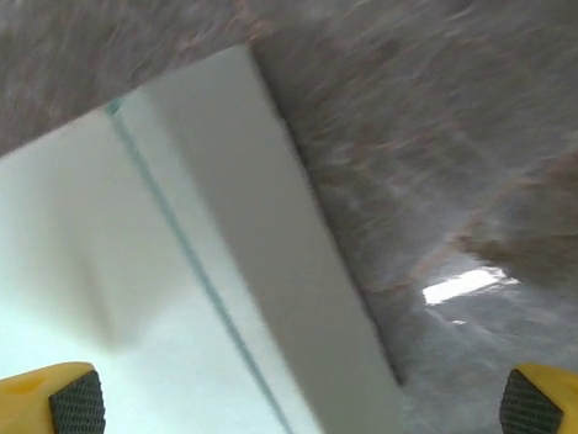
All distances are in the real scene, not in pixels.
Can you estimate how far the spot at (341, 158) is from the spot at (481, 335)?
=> 2.2 inches
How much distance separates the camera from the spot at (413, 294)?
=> 4.7 inches
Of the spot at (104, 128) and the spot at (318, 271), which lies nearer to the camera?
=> the spot at (104, 128)
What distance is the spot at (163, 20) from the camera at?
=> 4.3 inches
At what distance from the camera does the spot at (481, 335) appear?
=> 4.6 inches
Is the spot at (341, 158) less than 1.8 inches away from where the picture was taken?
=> no
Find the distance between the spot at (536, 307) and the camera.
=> 4.2 inches
